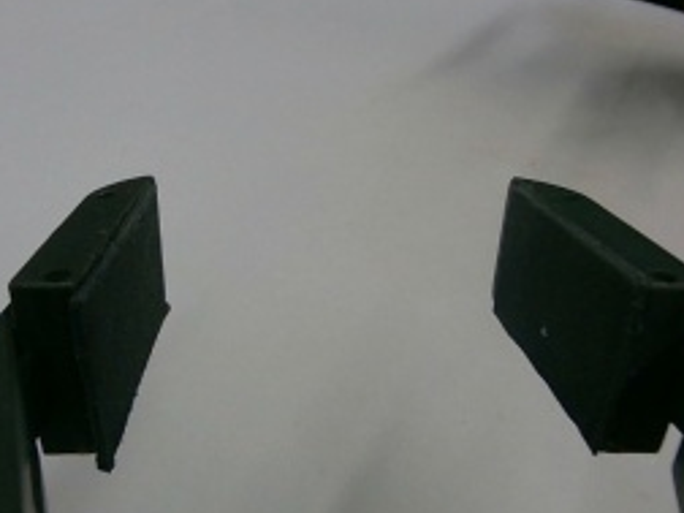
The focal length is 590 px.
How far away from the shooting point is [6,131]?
26.1 cm

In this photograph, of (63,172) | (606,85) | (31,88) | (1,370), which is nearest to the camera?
(1,370)

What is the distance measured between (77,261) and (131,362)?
0.068 ft

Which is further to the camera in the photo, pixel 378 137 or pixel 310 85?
pixel 310 85

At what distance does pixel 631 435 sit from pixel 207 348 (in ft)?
0.43

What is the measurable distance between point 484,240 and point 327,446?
11.8 cm

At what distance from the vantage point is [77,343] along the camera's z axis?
0.236ft

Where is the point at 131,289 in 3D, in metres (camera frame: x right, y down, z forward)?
(-0.033, 0.005, 0.089)

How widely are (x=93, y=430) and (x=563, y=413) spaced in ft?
0.50

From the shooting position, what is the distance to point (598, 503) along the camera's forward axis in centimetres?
16.8

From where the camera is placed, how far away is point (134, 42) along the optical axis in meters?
0.35

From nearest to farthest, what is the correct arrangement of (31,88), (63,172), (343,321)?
(343,321)
(63,172)
(31,88)

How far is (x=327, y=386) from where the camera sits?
183 millimetres

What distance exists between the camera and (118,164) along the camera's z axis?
0.25 m

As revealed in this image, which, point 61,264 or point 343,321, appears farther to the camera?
point 343,321

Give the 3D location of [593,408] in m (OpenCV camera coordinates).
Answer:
(0.035, 0.021, 0.087)

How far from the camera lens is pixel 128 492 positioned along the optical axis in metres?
0.15

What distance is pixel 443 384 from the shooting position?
0.19 meters

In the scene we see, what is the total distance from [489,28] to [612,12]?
12.9 cm

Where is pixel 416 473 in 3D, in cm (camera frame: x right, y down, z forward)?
(2.0, 6.0, 16.7)

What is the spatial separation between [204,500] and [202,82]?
23.5cm

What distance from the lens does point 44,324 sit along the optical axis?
0.07 meters

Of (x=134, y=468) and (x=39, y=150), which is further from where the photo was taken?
(x=39, y=150)
